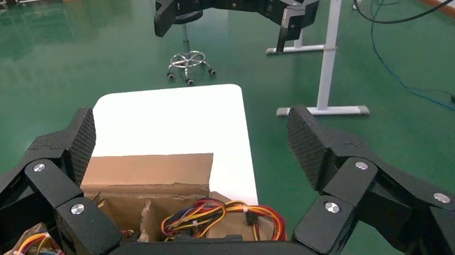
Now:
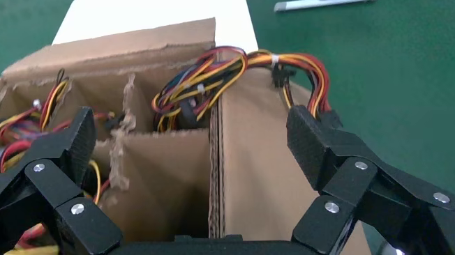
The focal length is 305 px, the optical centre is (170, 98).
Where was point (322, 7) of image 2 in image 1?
[320, 116]
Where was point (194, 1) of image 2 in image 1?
[201, 113]
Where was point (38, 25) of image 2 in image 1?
[59, 101]
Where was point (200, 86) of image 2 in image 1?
[195, 221]
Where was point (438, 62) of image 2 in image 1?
[427, 181]
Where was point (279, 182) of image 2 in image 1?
out of view
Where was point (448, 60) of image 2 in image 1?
[437, 181]
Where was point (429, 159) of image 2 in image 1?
out of view
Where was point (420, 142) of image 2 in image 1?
out of view
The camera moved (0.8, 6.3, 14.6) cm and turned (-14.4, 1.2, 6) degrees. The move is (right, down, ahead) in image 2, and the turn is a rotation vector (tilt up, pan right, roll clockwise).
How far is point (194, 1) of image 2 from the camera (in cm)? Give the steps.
Match in image 1: (201, 113)
Lens distortion: small
Corrected for the turn = (201, 113) rotated by (14.4, -1.2, -6) degrees = (192, 33)
Disparity in y = 33 − 1 = 32 px
Pixels from centre = 33 − 98 = -65 px
Depth = (focal length × move down − pixels from centre × move ahead) ÷ disparity = (305 × 6.3 − (-65) × 14.6) ÷ 32 = (1921.5 − (-949)) ÷ 32 = 2870.5 ÷ 32 = 89.7 cm
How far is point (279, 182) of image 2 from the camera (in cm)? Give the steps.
Match in image 1: out of view, so can't triangulate
Depth ≈ 22.1 cm
